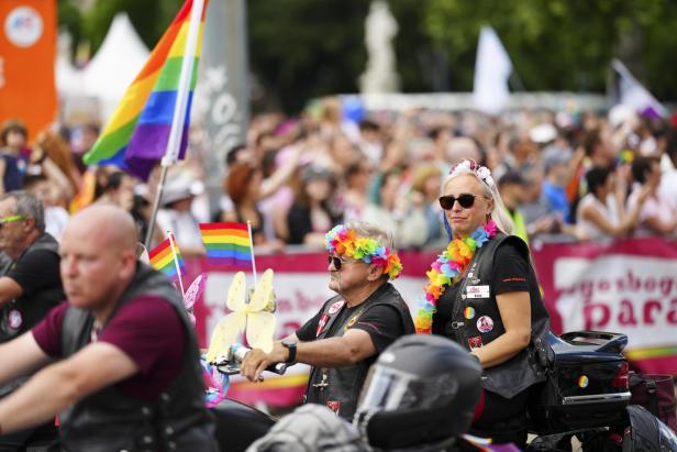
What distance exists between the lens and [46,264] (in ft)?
44.5

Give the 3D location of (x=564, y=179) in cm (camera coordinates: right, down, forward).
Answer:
(247, -50, 2845)

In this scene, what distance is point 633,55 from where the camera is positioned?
71562 millimetres

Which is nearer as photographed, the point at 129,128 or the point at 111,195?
the point at 129,128

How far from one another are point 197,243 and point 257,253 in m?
0.53

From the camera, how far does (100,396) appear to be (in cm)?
910

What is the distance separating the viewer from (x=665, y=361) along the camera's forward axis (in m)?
24.4

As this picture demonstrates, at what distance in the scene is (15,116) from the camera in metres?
28.0

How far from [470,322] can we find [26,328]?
2.54 m

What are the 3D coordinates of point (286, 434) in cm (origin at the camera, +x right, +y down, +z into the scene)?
(-19, 77, 962)

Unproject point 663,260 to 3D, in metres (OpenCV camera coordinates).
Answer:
(3.04, 0.32, 24.37)

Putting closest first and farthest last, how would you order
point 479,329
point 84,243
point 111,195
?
point 84,243 → point 479,329 → point 111,195

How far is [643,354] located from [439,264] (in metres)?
11.2

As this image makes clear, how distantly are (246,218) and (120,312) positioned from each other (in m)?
14.1

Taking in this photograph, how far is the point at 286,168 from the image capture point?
26.6 metres

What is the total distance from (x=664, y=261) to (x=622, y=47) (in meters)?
49.5

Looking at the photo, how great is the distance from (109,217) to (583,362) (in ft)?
14.2

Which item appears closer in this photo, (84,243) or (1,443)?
(84,243)

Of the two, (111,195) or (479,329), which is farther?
(111,195)

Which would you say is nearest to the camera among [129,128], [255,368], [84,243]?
[84,243]

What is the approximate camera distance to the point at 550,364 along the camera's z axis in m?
12.6

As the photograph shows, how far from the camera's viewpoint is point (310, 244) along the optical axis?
23891 millimetres

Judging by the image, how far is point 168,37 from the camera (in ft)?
57.5
